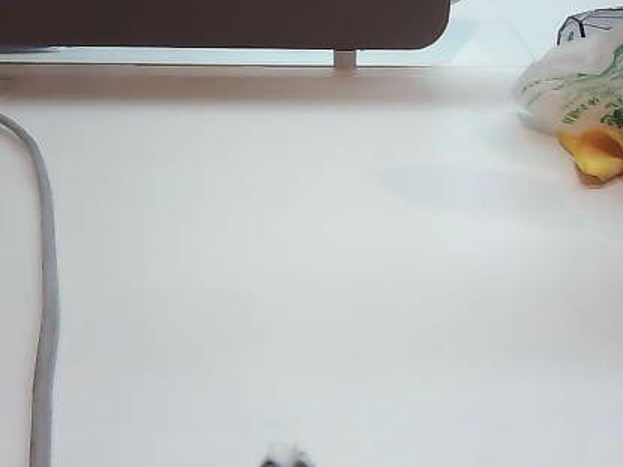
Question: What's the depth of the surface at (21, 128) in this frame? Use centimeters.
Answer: That's 56.8 cm.

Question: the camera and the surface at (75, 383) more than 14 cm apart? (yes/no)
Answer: yes

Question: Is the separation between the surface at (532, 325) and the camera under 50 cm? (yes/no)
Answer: yes

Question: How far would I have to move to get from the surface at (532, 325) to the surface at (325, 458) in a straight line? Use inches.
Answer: Straight line: 5.3 in.

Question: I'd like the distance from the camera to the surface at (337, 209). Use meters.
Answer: I'd estimate 0.457 m.

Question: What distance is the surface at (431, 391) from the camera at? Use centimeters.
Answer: Its depth is about 31.5 cm.

